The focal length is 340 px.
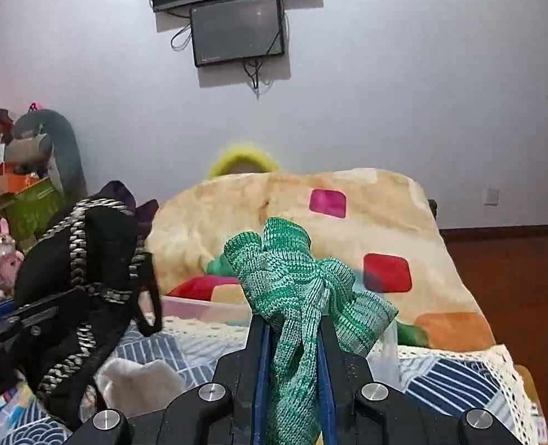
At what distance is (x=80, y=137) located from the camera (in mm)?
1592

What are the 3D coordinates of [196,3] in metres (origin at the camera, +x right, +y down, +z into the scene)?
(-0.347, -0.969, 1.251)

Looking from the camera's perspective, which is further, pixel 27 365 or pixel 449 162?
pixel 449 162

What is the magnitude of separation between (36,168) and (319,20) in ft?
5.16

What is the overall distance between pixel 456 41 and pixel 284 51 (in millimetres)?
790

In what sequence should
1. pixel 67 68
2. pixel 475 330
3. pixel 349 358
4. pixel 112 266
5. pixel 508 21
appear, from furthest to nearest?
pixel 67 68 > pixel 508 21 > pixel 475 330 > pixel 112 266 > pixel 349 358

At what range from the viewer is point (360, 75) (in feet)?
4.51

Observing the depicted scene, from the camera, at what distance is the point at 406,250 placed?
62.5cm

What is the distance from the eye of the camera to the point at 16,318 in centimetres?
12.0

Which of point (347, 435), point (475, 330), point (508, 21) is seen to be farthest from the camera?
point (508, 21)

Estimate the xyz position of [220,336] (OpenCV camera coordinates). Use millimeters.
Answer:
(-60, 127, 364)

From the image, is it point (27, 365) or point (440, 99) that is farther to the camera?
point (440, 99)

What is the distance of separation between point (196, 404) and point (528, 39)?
1924 millimetres

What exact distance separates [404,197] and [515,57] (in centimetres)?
121.3

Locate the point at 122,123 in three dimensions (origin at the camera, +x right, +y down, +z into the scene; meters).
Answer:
(-0.759, -0.506, 1.553)

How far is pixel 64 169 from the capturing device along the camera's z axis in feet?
4.92

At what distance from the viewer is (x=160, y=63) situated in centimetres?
142.2

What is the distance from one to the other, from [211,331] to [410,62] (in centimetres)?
143.5

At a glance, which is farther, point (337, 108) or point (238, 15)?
point (337, 108)

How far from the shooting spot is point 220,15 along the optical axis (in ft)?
4.09

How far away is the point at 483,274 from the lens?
54.31 inches

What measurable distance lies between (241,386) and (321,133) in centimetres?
151.2

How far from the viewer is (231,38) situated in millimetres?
1288
